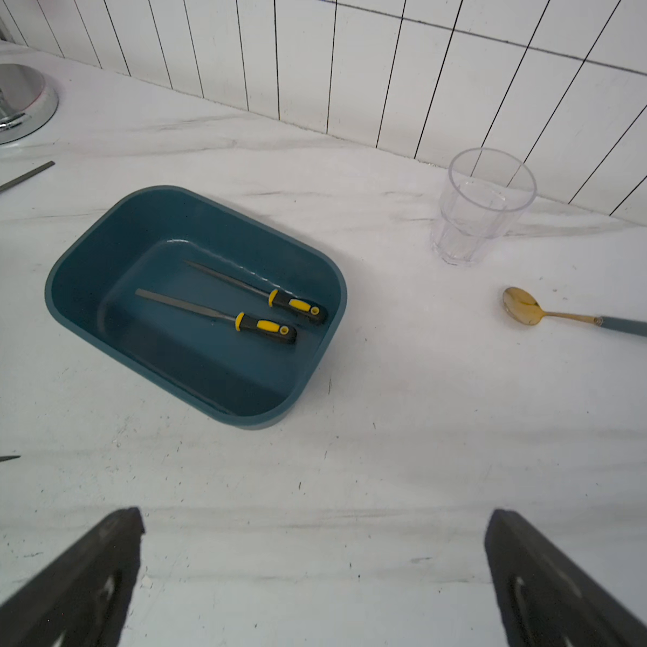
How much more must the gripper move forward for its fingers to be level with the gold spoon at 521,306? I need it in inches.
roughly 11.3 inches
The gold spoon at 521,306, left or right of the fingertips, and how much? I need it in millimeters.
212 millimeters to the right
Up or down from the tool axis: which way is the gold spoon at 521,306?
down
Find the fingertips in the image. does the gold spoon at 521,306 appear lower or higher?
higher
